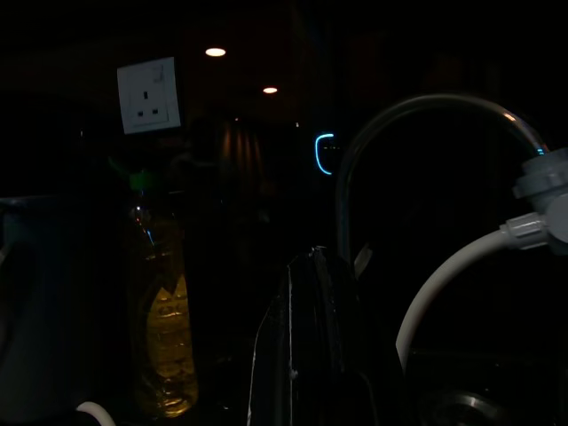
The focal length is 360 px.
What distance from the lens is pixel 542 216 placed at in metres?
0.185

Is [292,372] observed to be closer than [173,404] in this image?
Yes

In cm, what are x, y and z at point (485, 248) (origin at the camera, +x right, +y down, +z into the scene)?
(11.3, 2.5, 20.3)

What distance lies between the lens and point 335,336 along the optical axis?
68mm

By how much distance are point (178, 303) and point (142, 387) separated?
112 millimetres

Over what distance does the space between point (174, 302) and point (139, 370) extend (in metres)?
0.096

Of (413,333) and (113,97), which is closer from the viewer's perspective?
(413,333)

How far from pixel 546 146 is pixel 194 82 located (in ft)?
1.099

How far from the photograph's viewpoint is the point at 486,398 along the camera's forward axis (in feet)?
1.099

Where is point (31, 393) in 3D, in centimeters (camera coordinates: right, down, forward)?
(-25.7, 19.2, 36.3)

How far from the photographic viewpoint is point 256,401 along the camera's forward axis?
0.207ft

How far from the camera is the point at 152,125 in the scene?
420 millimetres

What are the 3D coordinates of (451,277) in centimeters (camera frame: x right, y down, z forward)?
(10.0, 4.4, 21.6)

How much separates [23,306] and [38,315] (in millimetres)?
16

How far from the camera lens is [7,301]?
1.143 ft

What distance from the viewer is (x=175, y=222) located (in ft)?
1.210

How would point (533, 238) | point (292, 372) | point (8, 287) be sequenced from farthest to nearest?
point (8, 287) > point (533, 238) > point (292, 372)

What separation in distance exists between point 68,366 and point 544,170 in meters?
0.455

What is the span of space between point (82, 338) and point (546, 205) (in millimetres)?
437

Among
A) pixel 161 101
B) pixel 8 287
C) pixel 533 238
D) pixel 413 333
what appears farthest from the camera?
pixel 161 101

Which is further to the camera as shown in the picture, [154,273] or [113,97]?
[113,97]

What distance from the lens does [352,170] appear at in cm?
30.4

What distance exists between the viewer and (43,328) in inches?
14.29
